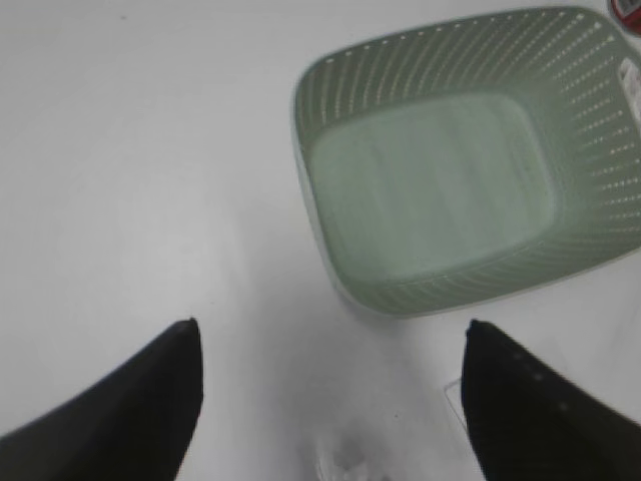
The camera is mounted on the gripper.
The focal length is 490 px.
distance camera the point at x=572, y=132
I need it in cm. 36.2 cm or so.
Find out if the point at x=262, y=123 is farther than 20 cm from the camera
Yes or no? yes
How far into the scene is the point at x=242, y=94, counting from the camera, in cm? Depth: 35.3 cm.
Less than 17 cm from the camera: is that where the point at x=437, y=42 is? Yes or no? no
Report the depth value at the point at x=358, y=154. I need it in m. Around 0.357 m.
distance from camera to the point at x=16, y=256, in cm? Its depth is about 31.0 cm.
